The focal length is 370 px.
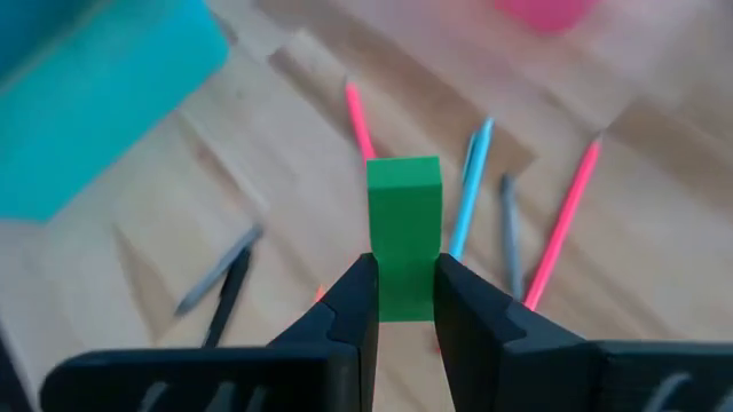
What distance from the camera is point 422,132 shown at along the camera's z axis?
0.948ft

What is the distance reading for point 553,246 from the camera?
0.244m

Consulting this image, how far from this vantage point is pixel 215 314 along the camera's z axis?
0.901ft

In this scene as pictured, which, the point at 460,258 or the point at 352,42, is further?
the point at 352,42

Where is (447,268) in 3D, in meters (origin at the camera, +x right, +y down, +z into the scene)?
(0.019, 0.016, 0.094)

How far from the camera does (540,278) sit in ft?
0.786

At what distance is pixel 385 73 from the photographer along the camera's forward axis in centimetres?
31.0

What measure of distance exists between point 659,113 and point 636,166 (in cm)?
4.4

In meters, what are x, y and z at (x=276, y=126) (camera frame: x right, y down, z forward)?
(-0.082, -0.068, 0.314)

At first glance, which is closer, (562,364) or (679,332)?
(562,364)

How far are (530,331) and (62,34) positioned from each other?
1.726 feet

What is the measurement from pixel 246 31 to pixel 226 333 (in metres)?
0.272

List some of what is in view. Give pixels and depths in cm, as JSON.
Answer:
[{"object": "green block eraser", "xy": [403, 218], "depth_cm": 9.7}]

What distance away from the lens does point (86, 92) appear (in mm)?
276

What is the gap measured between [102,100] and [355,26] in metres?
0.214

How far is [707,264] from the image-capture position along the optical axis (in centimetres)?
22.9

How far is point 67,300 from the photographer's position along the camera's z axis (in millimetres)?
304

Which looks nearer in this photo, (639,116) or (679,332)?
(679,332)
